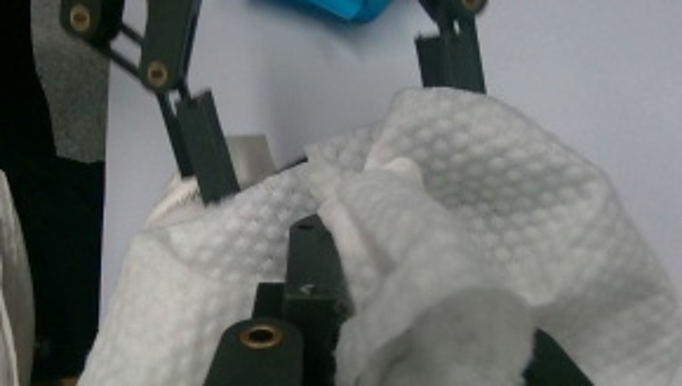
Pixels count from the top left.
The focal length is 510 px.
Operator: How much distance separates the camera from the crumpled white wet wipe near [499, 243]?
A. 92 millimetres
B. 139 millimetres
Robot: A
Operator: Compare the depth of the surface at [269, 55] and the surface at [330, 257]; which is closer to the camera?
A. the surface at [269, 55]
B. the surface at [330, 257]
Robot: B
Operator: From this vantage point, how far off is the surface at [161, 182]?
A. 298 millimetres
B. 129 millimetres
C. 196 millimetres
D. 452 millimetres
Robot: A
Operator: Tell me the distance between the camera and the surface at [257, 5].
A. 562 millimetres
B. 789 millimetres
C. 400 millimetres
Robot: C
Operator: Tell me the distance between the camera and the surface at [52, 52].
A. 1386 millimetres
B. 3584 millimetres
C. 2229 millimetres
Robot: A
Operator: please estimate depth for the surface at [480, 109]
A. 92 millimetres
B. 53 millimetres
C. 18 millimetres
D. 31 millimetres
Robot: A
